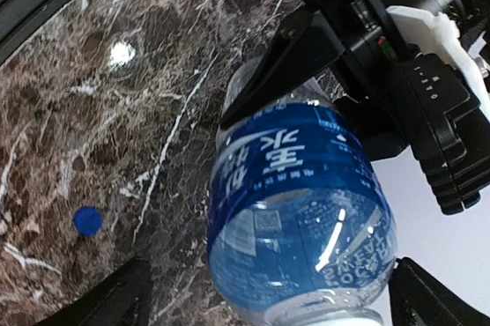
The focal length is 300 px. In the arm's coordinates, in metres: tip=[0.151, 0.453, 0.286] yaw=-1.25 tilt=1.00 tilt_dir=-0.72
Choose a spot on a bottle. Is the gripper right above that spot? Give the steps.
Bottle: at (301, 203)
Where the gripper would land: (62, 176)
Gap right in the picture ≈ -0.008 m, ignoring height (the point only appears right of the landing spot because of the viewpoint)
Gap up in the picture ≈ 0.031 m, ignoring height (the point only appears below the landing spot because of the viewpoint)
Picture right, in the arm's axes = (cos(yaw), sin(yaw)) = (cos(-1.25), sin(-1.25)) = (0.315, -0.949)
Picture up, in the arm's axes = (-sin(yaw), cos(yaw)) = (0.949, 0.315)
Move = gap right × picture right + gap up × picture up = -0.008 × (0.315, -0.949) + 0.031 × (0.949, 0.315) = (0.027, 0.017) m
New position = tip + move = (0.151, 0.453) + (0.027, 0.017) = (0.178, 0.470) m
Length of the move = √(0.027² + 0.017²) = 0.032 m
Lined up (within 0.02 m)? 0.032 ≥ 0.02, so no
